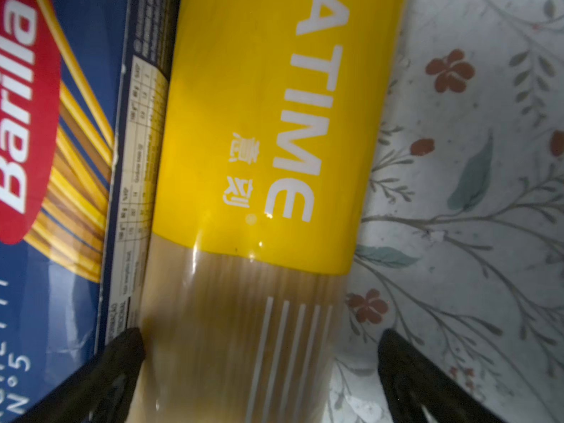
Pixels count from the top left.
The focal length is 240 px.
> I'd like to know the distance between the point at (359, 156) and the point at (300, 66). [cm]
The distance is about 3.3 cm.
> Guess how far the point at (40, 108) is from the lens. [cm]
Roughly 6.8 cm.
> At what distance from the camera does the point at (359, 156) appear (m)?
It's roughly 0.083 m from the lens.
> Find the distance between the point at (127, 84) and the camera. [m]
It's 0.076 m away.
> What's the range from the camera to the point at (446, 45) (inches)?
Somewhere near 4.0 in.
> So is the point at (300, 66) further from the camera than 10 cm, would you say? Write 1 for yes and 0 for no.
0
